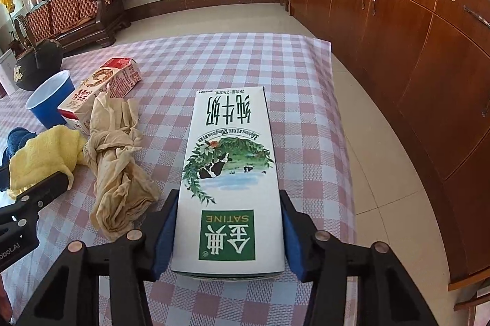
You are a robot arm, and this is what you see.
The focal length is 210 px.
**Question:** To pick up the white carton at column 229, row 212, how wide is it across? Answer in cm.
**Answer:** ~5.1 centimetres.

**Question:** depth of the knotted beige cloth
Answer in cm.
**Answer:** ~10.9 centimetres.

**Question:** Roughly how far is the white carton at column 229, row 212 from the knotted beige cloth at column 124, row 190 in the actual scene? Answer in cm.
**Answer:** ~6.2 centimetres.

